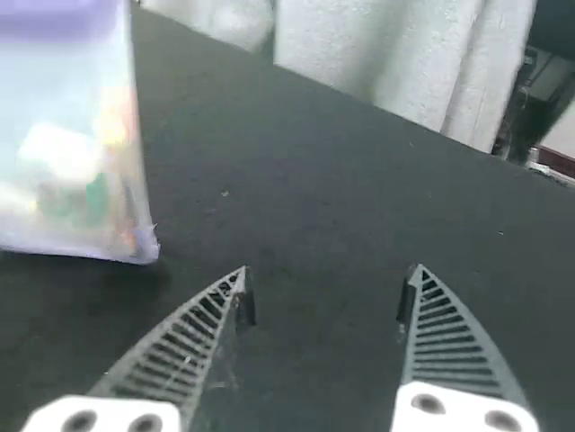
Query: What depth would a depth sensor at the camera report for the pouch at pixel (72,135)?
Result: 19.2 cm
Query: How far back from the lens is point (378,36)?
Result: 55.3 cm
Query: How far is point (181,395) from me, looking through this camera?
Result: 8.3 cm
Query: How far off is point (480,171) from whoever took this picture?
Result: 40.5 cm
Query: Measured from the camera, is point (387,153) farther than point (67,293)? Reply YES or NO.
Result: YES
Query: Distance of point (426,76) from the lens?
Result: 54.6 cm
